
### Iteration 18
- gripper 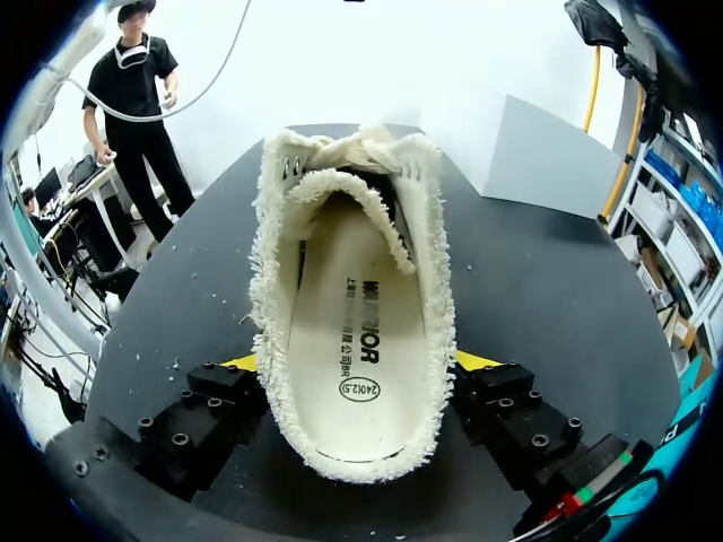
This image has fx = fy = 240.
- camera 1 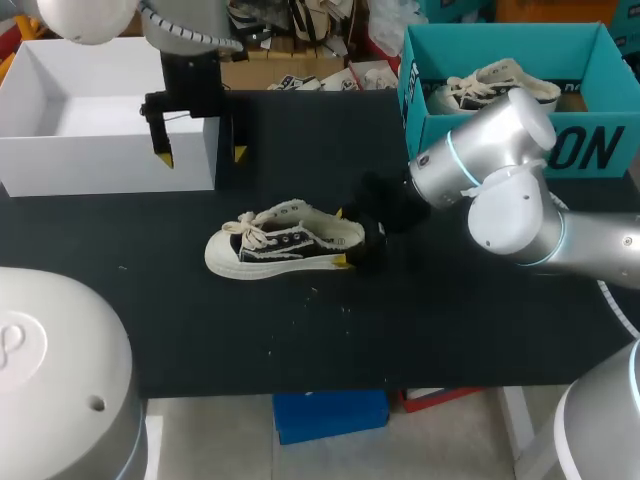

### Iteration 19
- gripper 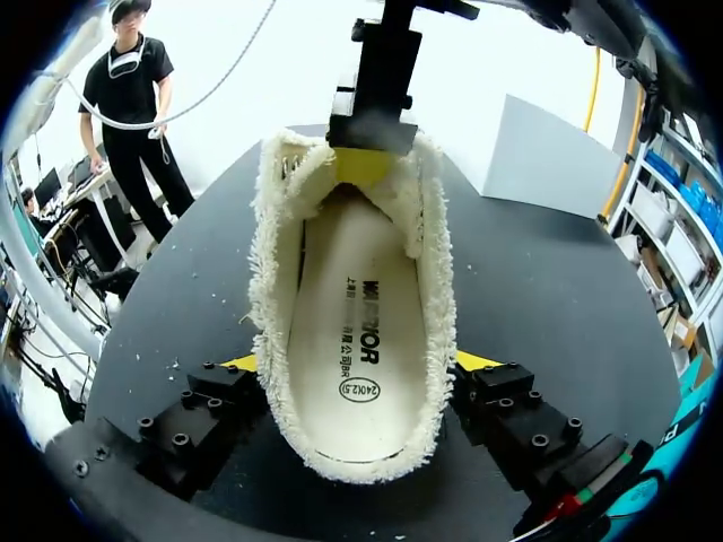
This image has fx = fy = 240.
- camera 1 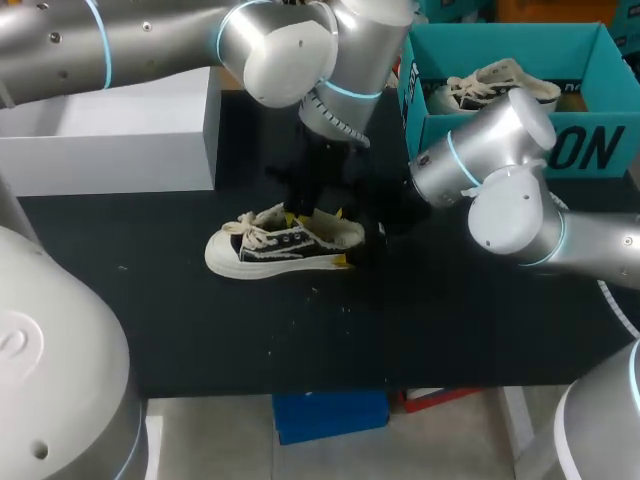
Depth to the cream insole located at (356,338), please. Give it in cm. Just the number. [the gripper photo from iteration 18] 10.3
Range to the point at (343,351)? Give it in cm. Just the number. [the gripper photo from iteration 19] 9.6
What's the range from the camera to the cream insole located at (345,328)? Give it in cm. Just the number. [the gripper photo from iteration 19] 10.4
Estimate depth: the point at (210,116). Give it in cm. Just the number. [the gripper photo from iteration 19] 106.8
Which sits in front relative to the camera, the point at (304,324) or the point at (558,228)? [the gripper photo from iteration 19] point at (304,324)
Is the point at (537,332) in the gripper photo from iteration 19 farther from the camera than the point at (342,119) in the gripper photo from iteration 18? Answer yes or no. No
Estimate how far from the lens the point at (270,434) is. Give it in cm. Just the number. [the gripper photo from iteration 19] 9.3
